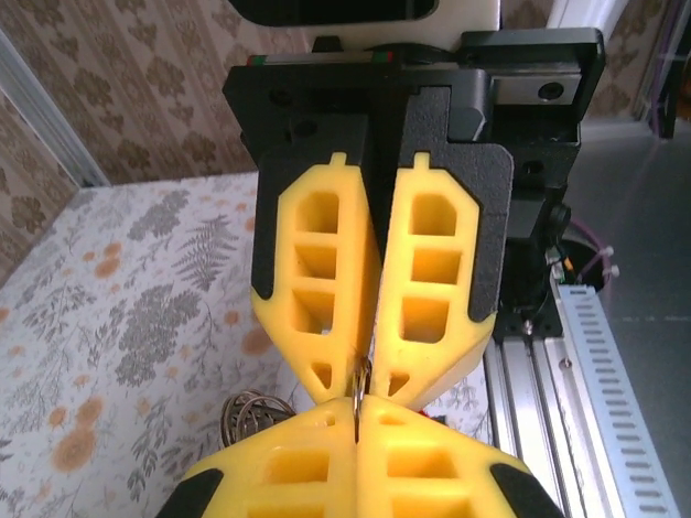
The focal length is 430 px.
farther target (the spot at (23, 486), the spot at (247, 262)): The spot at (247, 262).
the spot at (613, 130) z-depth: 66.0 centimetres.
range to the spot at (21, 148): 75.3 centimetres.
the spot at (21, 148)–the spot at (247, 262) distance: 49.9 centimetres.
